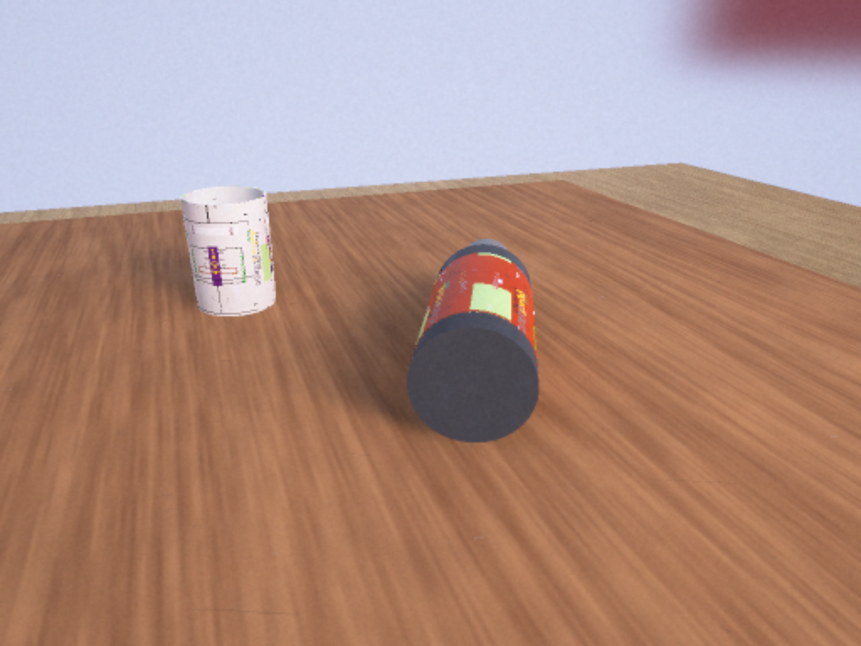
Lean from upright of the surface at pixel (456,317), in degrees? 72
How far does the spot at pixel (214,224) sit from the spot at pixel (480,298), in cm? 16.7
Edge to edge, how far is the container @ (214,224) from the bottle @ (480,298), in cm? 10.5
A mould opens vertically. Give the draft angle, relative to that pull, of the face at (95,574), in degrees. 90
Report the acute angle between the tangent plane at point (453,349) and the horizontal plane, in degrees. 90
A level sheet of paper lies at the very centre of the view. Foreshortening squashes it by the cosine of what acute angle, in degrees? 65
